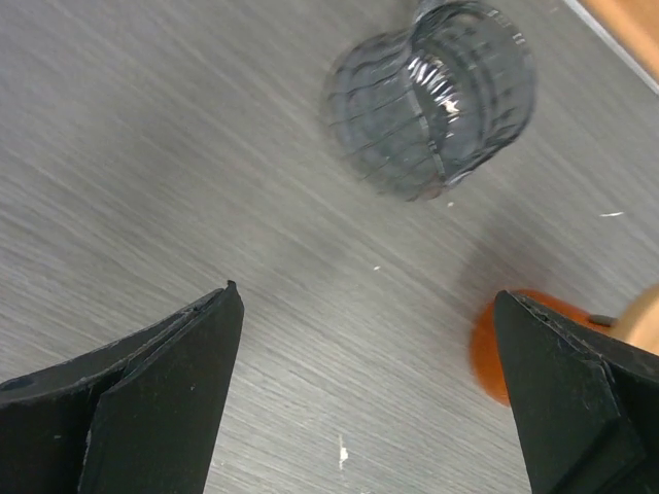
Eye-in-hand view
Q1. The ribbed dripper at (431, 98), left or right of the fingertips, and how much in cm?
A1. 4 centimeters right

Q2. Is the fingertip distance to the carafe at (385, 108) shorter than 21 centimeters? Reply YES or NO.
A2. YES

